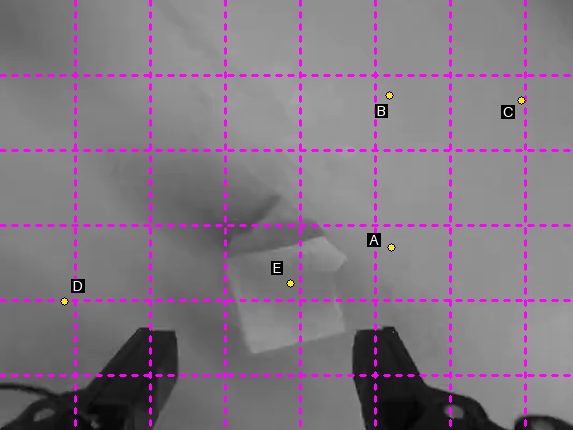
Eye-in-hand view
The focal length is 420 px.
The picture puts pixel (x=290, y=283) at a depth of nine inches.
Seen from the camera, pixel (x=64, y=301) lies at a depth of fourteen inches.
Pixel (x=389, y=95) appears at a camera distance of thirteen inches.
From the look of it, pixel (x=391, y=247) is fourteen inches from the camera.
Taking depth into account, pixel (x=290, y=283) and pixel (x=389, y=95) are eight inches apart.
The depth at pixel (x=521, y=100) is fourteen inches.
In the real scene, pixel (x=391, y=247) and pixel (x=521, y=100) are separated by seven inches, point to point.
